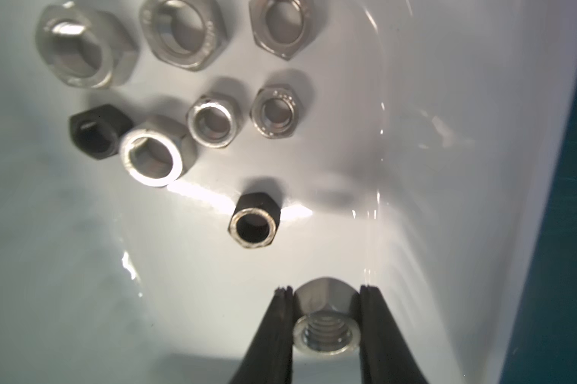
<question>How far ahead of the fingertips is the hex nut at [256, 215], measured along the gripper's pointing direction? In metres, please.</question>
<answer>0.031 metres</answer>
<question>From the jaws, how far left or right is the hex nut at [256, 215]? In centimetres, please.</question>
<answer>2.7 centimetres to the left</answer>
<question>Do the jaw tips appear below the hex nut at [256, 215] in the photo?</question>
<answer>yes</answer>
